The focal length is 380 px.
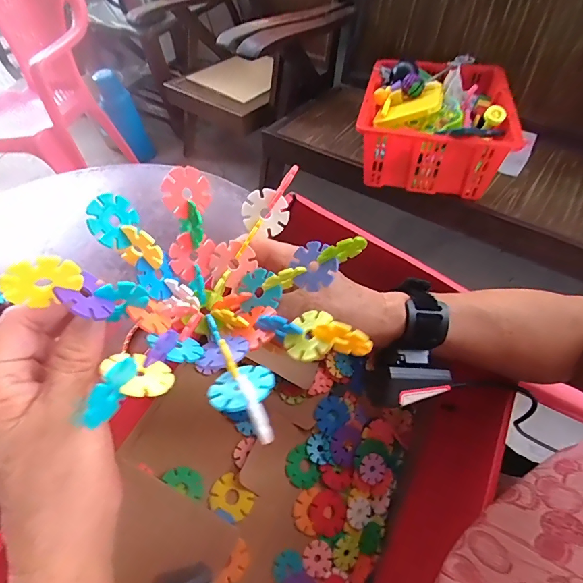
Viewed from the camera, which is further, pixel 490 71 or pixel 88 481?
pixel 490 71

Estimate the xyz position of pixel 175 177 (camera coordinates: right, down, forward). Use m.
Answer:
(-0.072, -0.071, 0.238)

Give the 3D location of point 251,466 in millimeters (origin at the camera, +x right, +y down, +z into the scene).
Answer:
(-42, 182, 398)

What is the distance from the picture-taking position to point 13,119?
1258 mm

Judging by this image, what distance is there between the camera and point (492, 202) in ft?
2.918

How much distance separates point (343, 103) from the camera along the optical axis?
1.222 m

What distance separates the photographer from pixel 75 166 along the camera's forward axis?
3.882 ft

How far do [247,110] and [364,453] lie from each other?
44.18 inches

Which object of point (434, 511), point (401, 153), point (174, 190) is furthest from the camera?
point (401, 153)

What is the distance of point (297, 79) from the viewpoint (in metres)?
1.181

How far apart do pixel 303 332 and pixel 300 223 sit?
6.82 inches

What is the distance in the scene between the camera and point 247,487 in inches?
15.26

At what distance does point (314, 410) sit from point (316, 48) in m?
1.308

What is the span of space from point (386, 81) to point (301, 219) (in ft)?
2.733

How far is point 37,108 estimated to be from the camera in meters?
1.262

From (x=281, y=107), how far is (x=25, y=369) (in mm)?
1244

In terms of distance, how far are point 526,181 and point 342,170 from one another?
45.5 centimetres

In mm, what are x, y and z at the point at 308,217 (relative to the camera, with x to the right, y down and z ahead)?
(16, -70, 362)

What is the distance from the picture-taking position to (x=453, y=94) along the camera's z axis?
87.6 cm

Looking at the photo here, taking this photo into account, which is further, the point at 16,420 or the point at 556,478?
the point at 556,478

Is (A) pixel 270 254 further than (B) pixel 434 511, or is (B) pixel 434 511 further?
(B) pixel 434 511

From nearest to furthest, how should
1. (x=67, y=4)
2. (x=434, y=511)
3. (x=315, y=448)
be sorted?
(x=434, y=511), (x=315, y=448), (x=67, y=4)

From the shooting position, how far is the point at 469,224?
866 millimetres
